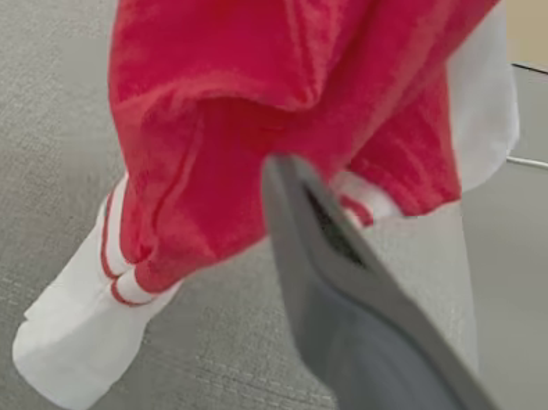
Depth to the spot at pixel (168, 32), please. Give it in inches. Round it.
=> The range from the camera to the spot at pixel (168, 32) is 7 inches.
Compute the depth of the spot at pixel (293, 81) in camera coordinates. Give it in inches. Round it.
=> The estimated depth of the spot at pixel (293, 81) from the camera is 6 inches.
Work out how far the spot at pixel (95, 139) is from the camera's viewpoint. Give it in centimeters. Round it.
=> The z-distance from the camera to the spot at pixel (95, 139) is 37 centimeters.
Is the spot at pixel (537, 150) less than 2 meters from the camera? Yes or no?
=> Yes
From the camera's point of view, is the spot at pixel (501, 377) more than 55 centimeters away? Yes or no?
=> Yes
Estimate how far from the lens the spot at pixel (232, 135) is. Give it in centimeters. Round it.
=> The range from the camera to the spot at pixel (232, 135) is 17 centimeters.
